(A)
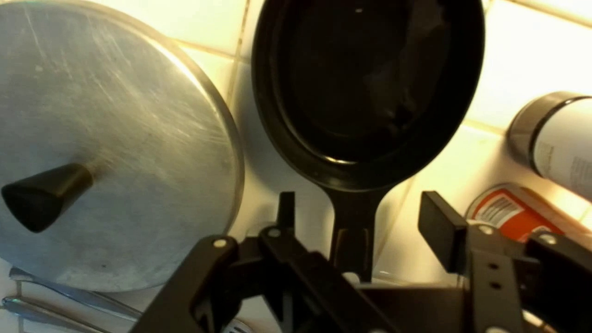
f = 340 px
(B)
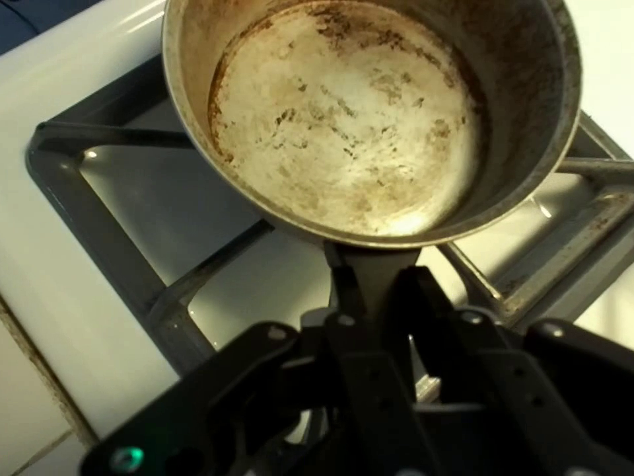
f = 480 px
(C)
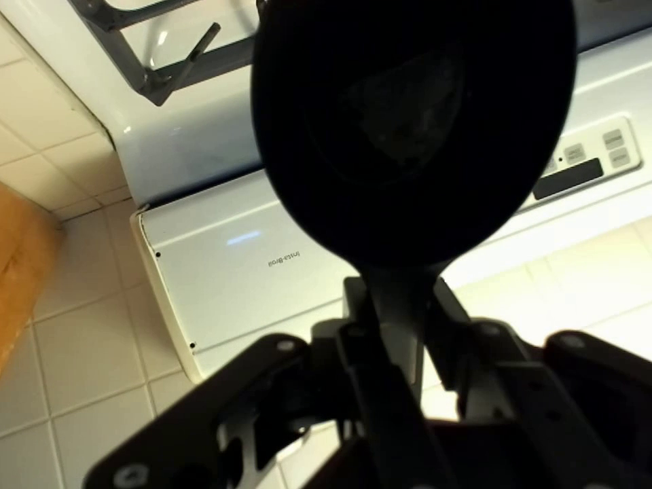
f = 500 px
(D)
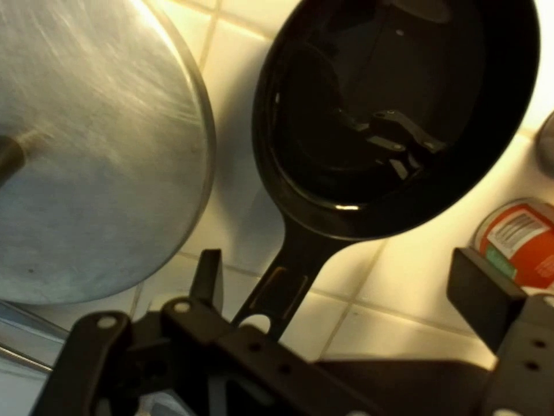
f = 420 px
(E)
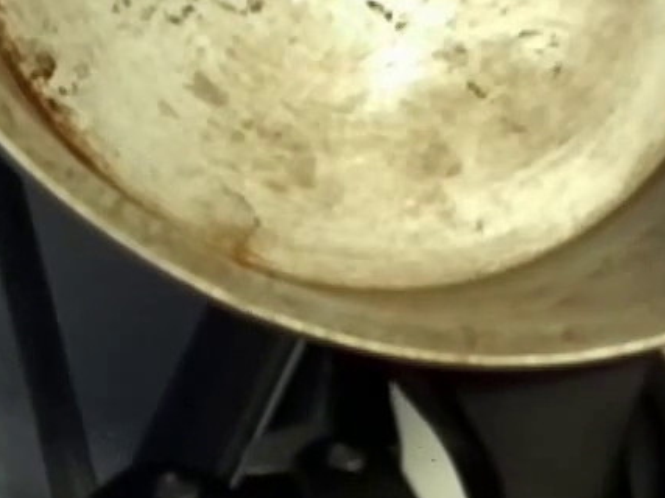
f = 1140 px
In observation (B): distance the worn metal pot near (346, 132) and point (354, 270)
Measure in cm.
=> 7.1cm
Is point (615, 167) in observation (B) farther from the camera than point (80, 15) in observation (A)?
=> yes
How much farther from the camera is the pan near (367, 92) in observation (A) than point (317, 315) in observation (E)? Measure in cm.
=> 3.3cm
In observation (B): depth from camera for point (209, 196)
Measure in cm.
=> 26.2cm
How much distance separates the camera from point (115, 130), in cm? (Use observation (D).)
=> 15.7cm
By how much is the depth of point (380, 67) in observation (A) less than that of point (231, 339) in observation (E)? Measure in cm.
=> 5.5cm
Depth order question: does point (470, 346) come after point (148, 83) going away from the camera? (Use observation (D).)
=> yes
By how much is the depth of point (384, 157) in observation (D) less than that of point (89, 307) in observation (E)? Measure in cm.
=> 4.5cm
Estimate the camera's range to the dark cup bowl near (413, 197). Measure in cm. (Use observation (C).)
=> 16.8cm
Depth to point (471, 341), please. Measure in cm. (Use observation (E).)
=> 13.6cm
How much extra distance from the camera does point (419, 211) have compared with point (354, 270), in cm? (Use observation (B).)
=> 3.9cm
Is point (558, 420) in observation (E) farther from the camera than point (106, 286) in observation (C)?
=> no
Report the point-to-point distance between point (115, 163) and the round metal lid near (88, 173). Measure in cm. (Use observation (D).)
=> 1.1cm
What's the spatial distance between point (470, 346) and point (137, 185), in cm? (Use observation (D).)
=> 21.2cm
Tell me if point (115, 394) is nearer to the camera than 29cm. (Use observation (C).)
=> no
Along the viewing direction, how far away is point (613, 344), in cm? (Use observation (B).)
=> 11.8cm
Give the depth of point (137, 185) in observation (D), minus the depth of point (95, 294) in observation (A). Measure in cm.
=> -5.2cm
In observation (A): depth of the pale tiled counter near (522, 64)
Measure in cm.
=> 17.4cm
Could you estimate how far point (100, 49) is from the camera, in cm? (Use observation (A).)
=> 14.4cm
